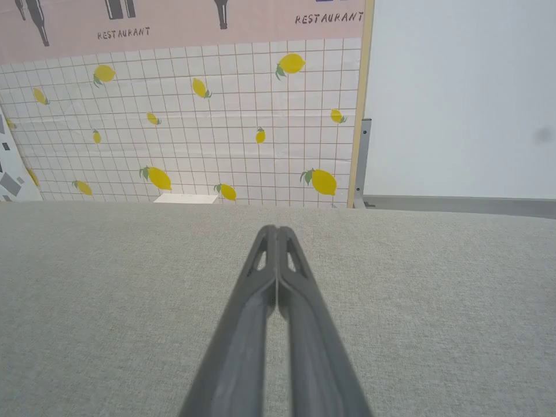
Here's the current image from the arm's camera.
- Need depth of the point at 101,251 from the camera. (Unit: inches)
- 13.7 inches.
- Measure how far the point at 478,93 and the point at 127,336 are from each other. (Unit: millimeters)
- 1113 millimeters.
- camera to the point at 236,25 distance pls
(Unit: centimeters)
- 77.2 centimeters.
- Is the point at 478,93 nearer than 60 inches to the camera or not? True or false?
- True.
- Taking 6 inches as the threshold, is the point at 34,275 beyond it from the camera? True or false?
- True.
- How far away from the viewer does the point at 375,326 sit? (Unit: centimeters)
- 24.0 centimeters.
